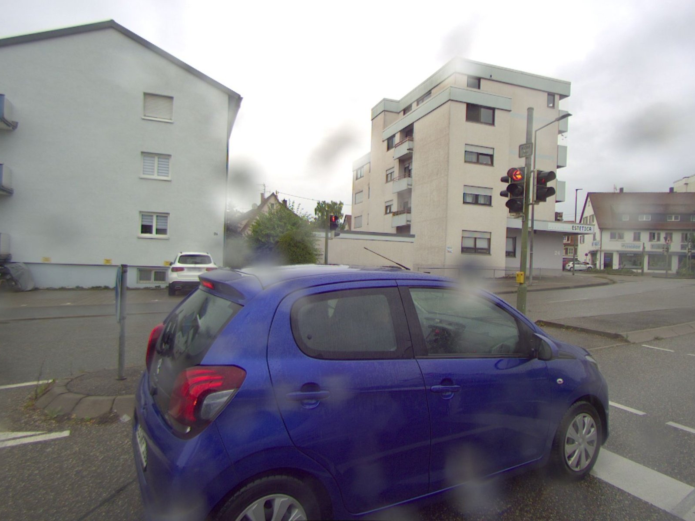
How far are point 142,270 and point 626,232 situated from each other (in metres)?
72.0

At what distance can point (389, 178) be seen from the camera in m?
37.5

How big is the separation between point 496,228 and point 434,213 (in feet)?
15.3

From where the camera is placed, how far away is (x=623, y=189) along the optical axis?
72.4 meters

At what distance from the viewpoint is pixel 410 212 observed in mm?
33837

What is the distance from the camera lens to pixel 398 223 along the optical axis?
36502mm

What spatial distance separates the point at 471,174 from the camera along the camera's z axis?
30.1 m

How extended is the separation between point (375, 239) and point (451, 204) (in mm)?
11248

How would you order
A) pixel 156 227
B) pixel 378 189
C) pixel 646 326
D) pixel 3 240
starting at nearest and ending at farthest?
pixel 646 326 → pixel 3 240 → pixel 156 227 → pixel 378 189

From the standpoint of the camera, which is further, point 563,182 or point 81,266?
point 563,182

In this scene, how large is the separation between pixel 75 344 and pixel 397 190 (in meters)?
25.9

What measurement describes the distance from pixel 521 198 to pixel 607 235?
71594 millimetres

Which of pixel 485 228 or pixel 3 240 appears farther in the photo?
pixel 485 228

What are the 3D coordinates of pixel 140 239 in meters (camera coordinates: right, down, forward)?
(-9.47, -0.94, 19.42)

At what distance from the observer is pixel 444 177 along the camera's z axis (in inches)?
1160

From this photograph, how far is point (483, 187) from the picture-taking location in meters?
30.6

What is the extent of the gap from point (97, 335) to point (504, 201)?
18182 mm

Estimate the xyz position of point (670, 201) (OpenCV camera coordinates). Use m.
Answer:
(51.62, -9.13, 69.40)

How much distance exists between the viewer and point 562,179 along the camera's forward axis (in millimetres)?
35302

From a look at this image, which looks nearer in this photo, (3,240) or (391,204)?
(3,240)

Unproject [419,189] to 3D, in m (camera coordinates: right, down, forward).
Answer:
(5.45, -5.22, 32.65)

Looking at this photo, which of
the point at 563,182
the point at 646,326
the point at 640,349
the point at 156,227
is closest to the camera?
the point at 640,349

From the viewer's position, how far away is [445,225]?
29464 mm
